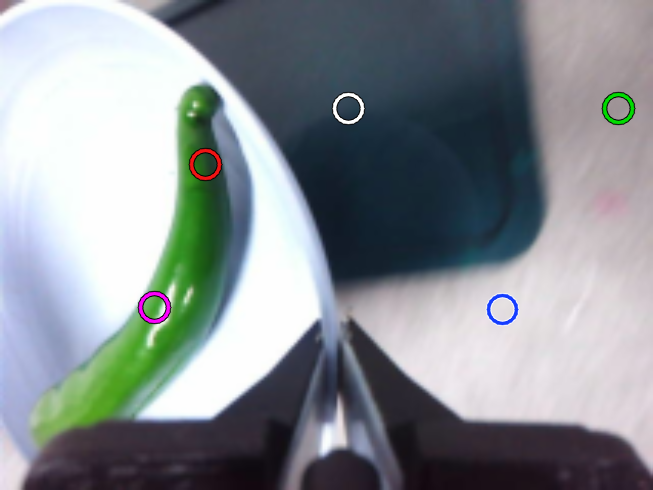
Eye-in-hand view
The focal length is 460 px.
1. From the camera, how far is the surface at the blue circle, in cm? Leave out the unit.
19.5
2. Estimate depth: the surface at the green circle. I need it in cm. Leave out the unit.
17.1
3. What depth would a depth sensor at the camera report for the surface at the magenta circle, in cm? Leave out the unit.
14.6
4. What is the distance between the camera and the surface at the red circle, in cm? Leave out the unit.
13.9
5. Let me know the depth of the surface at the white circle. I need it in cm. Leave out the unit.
21.8
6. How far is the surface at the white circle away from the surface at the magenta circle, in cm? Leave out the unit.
12.8
